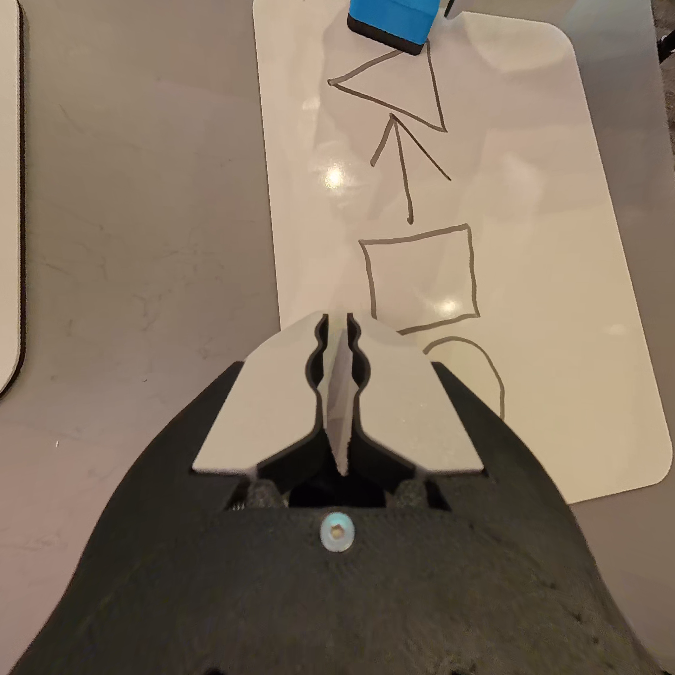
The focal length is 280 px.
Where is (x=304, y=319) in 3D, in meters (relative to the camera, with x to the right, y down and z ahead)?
(-0.013, -0.007, 0.117)

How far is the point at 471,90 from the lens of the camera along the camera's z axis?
7.42 inches

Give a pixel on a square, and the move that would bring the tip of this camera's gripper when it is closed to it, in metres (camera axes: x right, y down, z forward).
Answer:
(420, 277), offset (0.047, -0.024, 0.020)

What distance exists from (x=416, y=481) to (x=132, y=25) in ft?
0.839

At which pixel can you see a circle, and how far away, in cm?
(486, 365), 16.2 cm

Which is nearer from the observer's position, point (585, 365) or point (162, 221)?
point (162, 221)

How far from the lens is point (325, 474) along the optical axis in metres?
0.138

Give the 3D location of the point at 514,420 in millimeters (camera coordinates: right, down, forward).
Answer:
(100, 47, 160)

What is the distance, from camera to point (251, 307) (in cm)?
14.5

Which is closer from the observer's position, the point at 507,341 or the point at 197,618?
the point at 197,618

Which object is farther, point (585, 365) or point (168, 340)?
point (585, 365)

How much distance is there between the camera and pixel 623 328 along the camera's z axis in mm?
183

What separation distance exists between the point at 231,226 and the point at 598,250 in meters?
0.233

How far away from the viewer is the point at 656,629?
0.515 feet

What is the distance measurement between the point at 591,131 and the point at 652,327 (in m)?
0.144

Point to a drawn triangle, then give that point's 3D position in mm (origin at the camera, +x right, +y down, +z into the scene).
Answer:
(402, 91), at (41, -155, 179)

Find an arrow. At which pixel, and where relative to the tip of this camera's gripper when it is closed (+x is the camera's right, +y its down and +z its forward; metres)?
(402, 164), offset (0.038, -0.094, 0.028)

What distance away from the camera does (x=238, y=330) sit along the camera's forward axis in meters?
0.142

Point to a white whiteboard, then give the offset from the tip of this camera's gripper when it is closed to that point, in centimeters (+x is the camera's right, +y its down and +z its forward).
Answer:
(529, 219), offset (12.3, -6.6, 3.9)

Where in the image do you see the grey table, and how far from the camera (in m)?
[146, 219], 0.142 m

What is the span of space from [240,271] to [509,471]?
5.40 inches

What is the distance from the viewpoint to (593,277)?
185 mm

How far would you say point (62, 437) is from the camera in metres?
0.122
